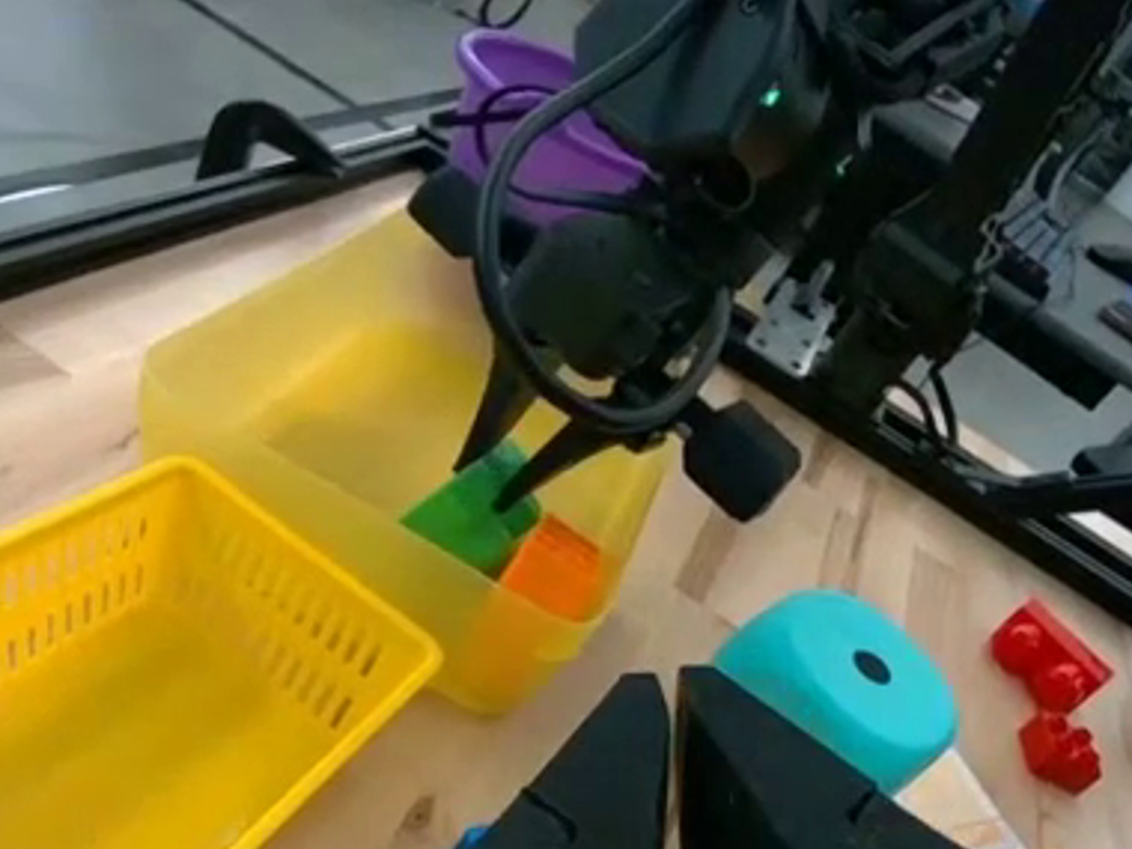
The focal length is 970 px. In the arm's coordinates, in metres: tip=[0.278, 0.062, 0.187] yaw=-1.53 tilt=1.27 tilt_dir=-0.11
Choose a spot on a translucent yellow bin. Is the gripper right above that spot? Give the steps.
Translucent yellow bin: pixel (317, 385)
Where the gripper would land: below the picture
Error right in the picture: about -0.061 m
Error up in the picture: about 0.346 m
Picture right, in the arm's axes = (cos(yaw), sin(yaw)) = (cos(-1.53), sin(-1.53)) = (0.041, -0.999)
Picture up, in the arm's axes = (-sin(yaw), cos(yaw)) = (0.999, 0.041)
Move = error right * picture right + error up * picture up = -0.061 * (0.041, -0.999) + 0.346 * (0.999, 0.041) = (0.343, 0.075) m
Target = tip + move = (0.278, 0.062) + (0.343, 0.075) = (0.621, 0.137) m
Length of the move = sqrt(0.343^2 + 0.075^2) = 0.351 m
Lined up (within 0.02 m)? 0.351 >= 0.02, so no
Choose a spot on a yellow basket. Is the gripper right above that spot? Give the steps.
Yellow basket: pixel (78, 707)
Where the gripper would land: below the picture
Error right in the picture: about -0.090 m
Error up in the picture: about 0.129 m
Picture right, in the arm's axes = (cos(yaw), sin(yaw)) = (cos(-1.53), sin(-1.53)) = (0.041, -0.999)
Picture up, in the arm's axes = (-sin(yaw), cos(yaw)) = (0.999, 0.041)
Move = error right * picture right + error up * picture up = -0.090 * (0.041, -0.999) + 0.129 * (0.999, 0.041) = (0.125, 0.095) m
Target = tip + move = (0.278, 0.062) + (0.125, 0.095) = (0.403, 0.157) m
Length of the move = sqrt(0.125^2 + 0.095^2) = 0.157 m
Lined up (within 0.02 m)? 0.157 >= 0.02, so no
